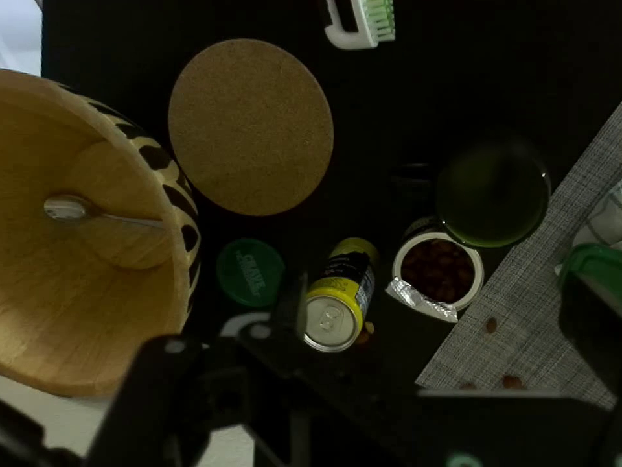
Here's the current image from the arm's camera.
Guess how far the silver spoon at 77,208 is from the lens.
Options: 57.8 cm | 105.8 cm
57.8 cm
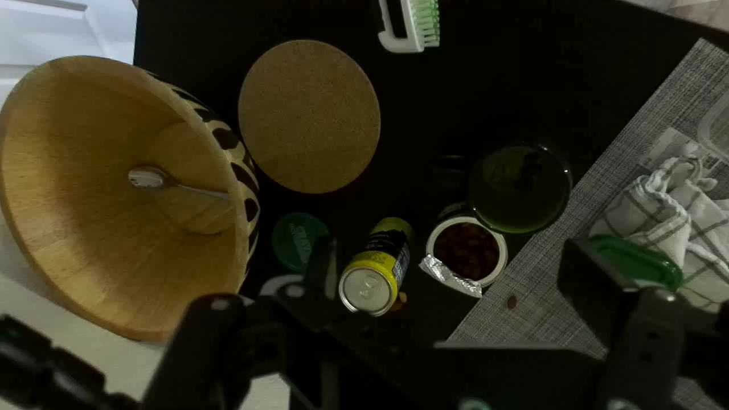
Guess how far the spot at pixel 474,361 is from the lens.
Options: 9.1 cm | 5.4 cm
9.1 cm
